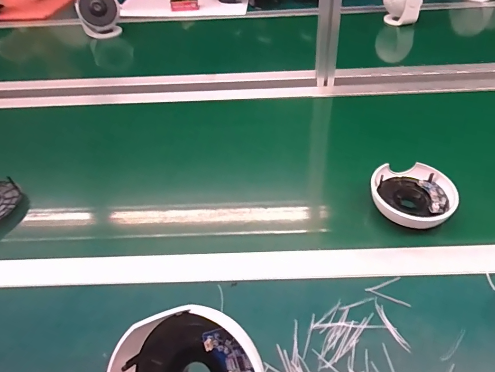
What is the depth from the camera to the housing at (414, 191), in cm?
52.5
